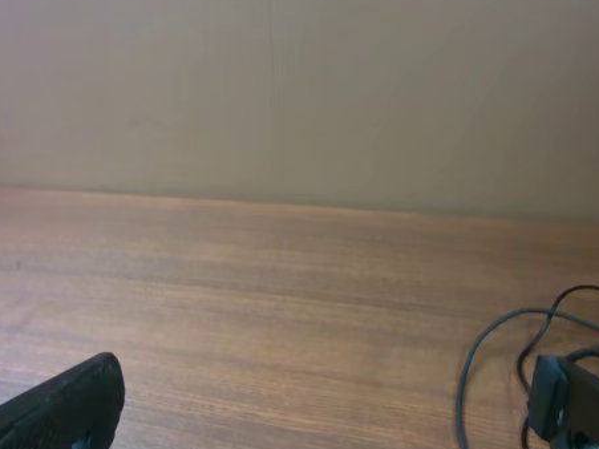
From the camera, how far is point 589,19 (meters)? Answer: It's roughly 0.478m from the lens.
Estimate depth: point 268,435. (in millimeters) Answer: Around 301mm.
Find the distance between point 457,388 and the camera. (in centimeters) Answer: About 32.4cm from the camera.
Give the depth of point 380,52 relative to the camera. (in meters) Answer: Roughly 0.555m.
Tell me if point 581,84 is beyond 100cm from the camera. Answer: Nope.
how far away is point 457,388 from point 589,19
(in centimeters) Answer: I get 45.9cm.
